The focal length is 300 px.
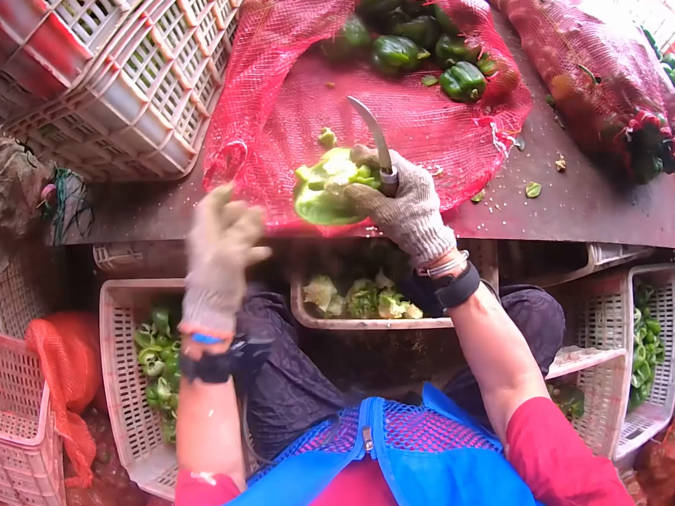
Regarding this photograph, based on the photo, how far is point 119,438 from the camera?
1.518 ft

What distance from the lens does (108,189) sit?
475 millimetres

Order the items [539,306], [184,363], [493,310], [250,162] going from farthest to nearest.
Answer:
[250,162] > [539,306] > [493,310] > [184,363]

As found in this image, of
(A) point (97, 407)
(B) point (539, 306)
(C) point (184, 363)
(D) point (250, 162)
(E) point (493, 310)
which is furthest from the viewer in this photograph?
(A) point (97, 407)

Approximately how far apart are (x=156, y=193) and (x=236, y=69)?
0.846 ft

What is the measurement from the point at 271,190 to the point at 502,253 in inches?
24.74

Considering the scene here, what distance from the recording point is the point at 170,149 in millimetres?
398

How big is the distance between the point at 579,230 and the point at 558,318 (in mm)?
219

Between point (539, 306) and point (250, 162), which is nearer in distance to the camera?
point (539, 306)

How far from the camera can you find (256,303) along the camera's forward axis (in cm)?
37.4

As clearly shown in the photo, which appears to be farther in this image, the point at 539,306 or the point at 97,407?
the point at 97,407

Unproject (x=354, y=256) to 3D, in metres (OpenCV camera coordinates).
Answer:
(0.030, 0.006, 0.530)

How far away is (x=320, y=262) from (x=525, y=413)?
410 millimetres

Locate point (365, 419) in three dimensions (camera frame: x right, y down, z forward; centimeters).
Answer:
(2.8, 16.5, 26.5)

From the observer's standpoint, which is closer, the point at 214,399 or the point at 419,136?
the point at 214,399

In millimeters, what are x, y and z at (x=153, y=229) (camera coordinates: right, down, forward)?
(-320, -43, 451)

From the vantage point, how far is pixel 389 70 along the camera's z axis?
477 millimetres

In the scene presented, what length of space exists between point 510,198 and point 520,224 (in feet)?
0.16

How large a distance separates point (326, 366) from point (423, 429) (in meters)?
0.55

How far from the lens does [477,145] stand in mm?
453

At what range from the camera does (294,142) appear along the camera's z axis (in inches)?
18.40

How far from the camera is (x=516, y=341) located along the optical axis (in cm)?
27.1

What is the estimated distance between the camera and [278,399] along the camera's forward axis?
35.0cm
